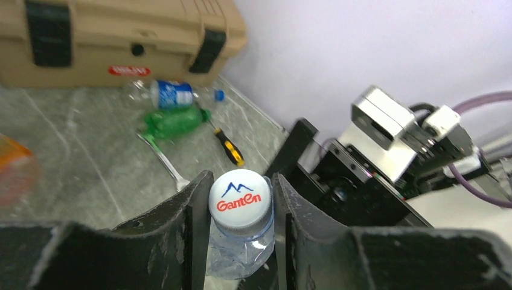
If you slide a card upward over the picture from the bottom, which of the white cap at (240,194) or the green bottle at (171,123) disappears sooner?
[1] the green bottle
[2] the white cap

2

If a banner gradually covered the image from the bottom up, which of the green bottle at (171,123) or the white cap at (240,194) would be hidden first?
[1] the green bottle
[2] the white cap

2

